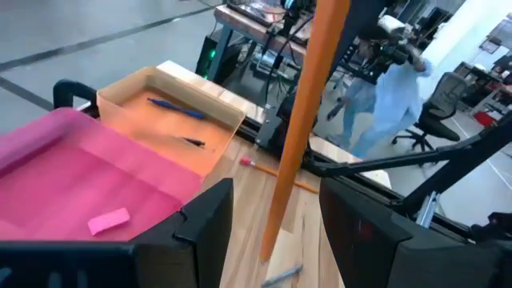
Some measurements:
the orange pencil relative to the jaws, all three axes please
Right: 0.5 cm, up: 4.1 cm, back: 2.1 cm.

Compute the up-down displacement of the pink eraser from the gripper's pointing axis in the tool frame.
Down: 17.2 cm.

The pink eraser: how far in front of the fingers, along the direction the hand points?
21.3 cm.

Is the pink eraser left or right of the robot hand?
Left.

